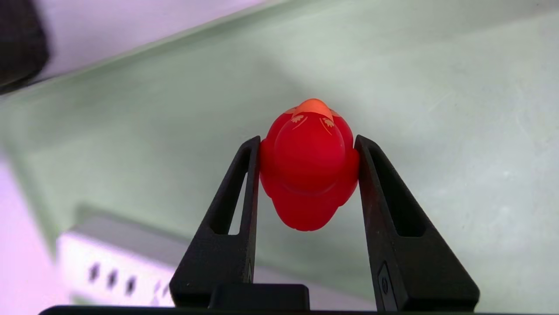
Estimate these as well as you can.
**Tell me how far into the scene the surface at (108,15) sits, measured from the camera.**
roughly 0.184 metres

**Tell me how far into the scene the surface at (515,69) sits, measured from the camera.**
roughly 0.144 metres

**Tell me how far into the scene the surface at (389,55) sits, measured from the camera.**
roughly 0.154 metres

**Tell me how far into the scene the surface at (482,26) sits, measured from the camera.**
roughly 0.143 metres

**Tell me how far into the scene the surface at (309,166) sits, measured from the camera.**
roughly 0.116 metres

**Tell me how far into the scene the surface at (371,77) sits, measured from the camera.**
roughly 0.159 metres

